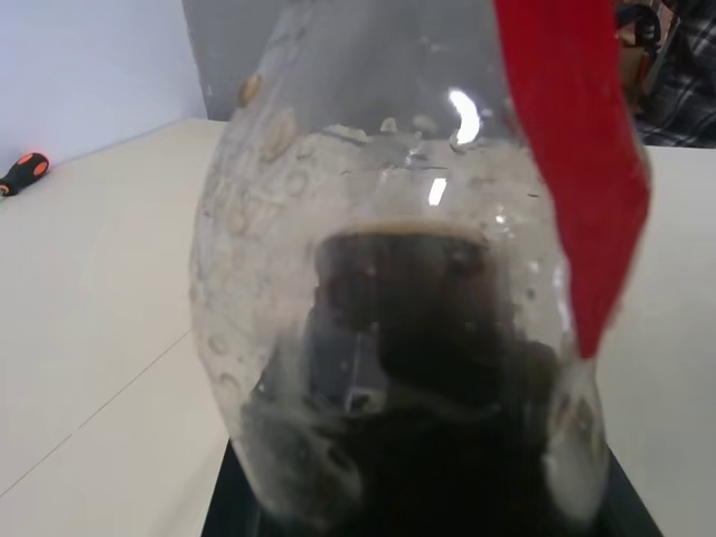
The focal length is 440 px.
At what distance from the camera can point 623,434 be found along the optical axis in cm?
18.4

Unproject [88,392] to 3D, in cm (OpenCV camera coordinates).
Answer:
(-13.8, 6.2, 22.8)

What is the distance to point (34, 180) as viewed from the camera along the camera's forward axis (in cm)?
52.4

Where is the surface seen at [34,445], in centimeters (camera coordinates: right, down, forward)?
(-14.7, 8.0, 20.1)

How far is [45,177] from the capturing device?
21.30 inches

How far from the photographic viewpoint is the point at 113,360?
0.807 ft

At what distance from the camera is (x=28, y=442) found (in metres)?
0.203

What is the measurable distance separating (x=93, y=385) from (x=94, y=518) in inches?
3.15

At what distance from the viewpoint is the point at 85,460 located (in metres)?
0.193

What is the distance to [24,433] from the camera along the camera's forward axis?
0.682 feet

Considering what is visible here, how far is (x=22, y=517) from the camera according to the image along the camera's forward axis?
6.80 inches

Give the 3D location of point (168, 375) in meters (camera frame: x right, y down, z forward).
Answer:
(-0.099, 0.055, 0.233)

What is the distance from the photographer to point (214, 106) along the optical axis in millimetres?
761
